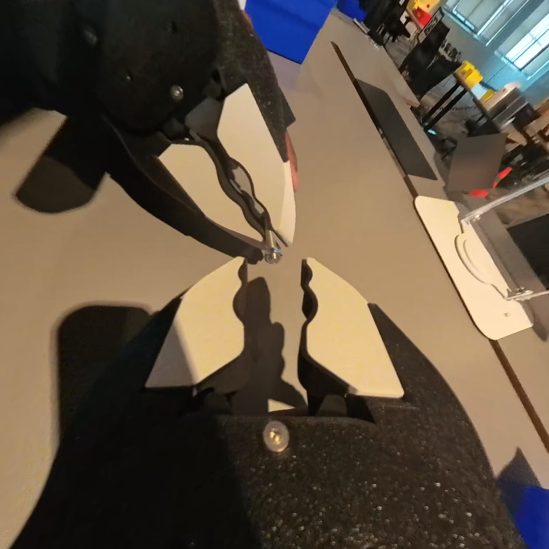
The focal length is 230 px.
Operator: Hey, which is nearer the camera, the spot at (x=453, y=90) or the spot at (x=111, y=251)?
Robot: The spot at (x=111, y=251) is closest.
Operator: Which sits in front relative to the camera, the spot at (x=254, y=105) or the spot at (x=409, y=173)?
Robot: Should be the spot at (x=254, y=105).
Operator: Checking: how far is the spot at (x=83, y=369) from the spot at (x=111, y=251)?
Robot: I get 7.6 cm.
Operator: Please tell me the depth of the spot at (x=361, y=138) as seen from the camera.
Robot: The depth is 37.7 cm.
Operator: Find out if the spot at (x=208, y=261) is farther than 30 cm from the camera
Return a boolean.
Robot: false
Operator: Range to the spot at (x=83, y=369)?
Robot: 12.8 cm or so.
